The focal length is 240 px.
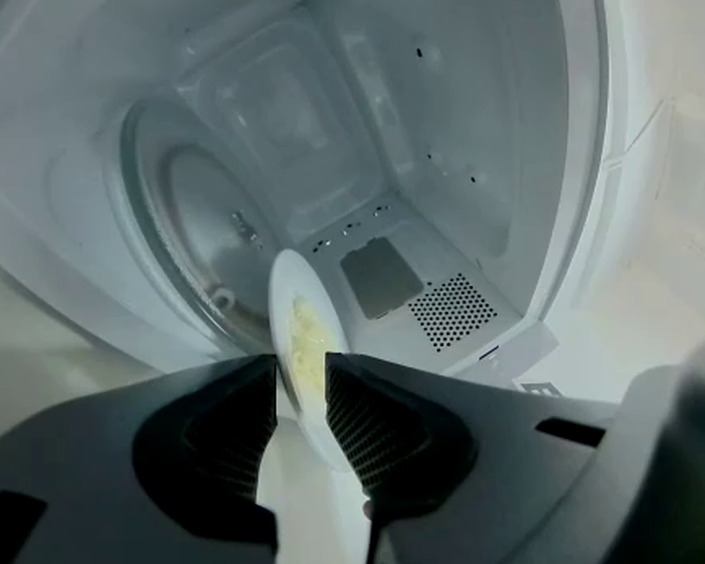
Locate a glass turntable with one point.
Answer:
(182, 221)

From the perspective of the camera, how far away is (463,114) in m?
0.151

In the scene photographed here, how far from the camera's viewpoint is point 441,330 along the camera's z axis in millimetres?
236

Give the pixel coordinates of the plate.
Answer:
(304,325)

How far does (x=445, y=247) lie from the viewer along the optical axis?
0.926 ft

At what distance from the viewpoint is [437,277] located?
0.267m

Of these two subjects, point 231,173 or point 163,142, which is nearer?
point 163,142

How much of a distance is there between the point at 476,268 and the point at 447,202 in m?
0.077

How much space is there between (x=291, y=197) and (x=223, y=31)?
227 millimetres

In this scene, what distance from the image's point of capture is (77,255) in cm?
5.1

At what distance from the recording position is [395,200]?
0.356 m

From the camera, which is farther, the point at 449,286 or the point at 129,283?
the point at 449,286

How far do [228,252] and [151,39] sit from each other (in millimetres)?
157

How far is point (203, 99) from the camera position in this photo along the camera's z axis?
196 millimetres

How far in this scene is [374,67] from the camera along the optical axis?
195 millimetres

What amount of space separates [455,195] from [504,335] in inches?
5.56

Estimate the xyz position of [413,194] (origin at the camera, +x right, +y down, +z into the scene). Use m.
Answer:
(0.086, -0.116, 0.321)

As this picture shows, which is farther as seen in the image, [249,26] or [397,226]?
[397,226]

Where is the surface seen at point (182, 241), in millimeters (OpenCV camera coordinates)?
(-85, -18, 104)
